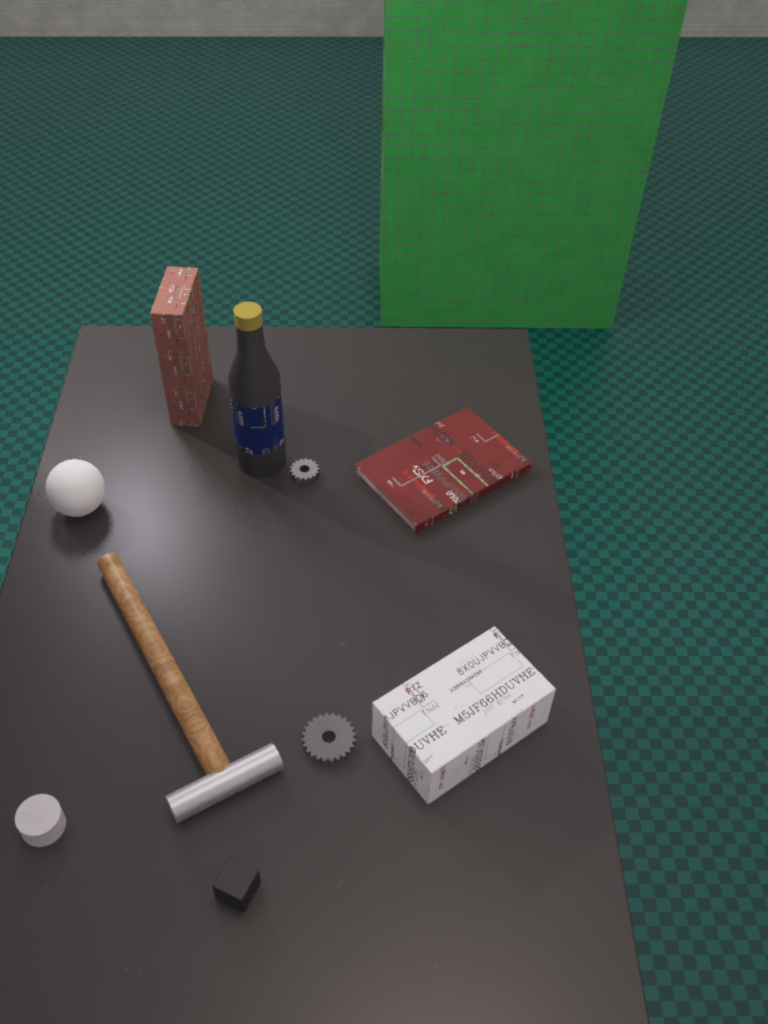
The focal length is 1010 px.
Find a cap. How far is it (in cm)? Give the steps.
Pixel: (40, 820)
Edge pixels: (29, 798), (51, 842)
Size in pixels = √((51 - 29)² + (842 - 798)²) = 49 px
Real size ≈ 4.6 cm
Depth = focal length × real size / size in pixels = 1010 × 4.6 / 49 = 94.8 cm
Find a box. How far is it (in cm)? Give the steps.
Pixel: (461, 713)
Edge pixels: (392, 759), (530, 663)
Size in pixels = √((530 - 392)² + (759 - 663)²) = 168 px
Real size ≈ 16.4 cm
Depth = focal length × real size / size in pixels = 1010 × 16.4 / 168 = 98.6 cm
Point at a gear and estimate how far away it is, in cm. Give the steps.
Pixel: (328, 749)
Edge pixels: (302, 739), (355, 739)
Size in pixels = 355 - 302 = 53 px
Real size ≈ 5.2 cm
Depth = focal length × real size / size in pixels = 1010 × 5.2 / 53 = 99.1 cm
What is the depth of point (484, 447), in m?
1.267
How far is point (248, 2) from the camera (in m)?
3.617
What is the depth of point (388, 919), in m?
0.886
